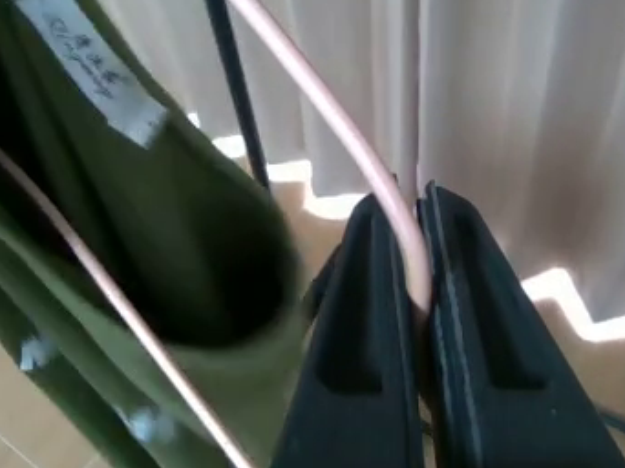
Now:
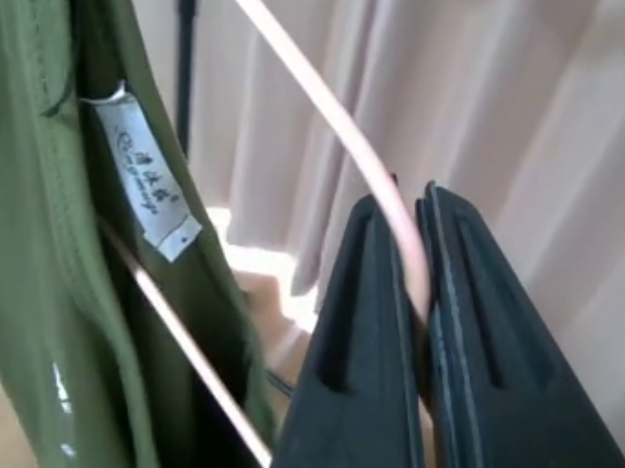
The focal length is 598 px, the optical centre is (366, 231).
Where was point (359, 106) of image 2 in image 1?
[420, 22]
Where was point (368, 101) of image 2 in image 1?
[429, 13]
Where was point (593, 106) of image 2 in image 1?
out of view
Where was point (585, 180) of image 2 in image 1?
out of view
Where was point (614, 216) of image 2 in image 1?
out of view
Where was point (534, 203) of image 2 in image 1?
out of view
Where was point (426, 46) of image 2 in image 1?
out of view
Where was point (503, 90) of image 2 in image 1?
out of view
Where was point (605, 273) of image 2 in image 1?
out of view
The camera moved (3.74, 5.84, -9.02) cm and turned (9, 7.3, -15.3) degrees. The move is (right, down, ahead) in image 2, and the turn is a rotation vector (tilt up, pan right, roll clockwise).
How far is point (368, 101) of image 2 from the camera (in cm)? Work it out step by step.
In image 1: (429, 13)
Lens distortion: small
Corrected for the turn = (429, 13) rotated by (-9, -7.3, 15.3) degrees = (393, 128)
Disparity in y = 128 - 101 = 27 px
Pixels from centre = 128 - 231 = -103 px
Depth = (focal length × move down - pixels from centre × move ahead) / disparity = (598 × 5.84 - (-103) × (-9.02)) / 27 = (3492.32 - 929.06) / 27 = 2563.26 / 27 = 94.9 cm
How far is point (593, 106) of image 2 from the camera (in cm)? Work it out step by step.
In image 1: out of view, so can't triangulate
Estimated depth ≈ 77.0 cm
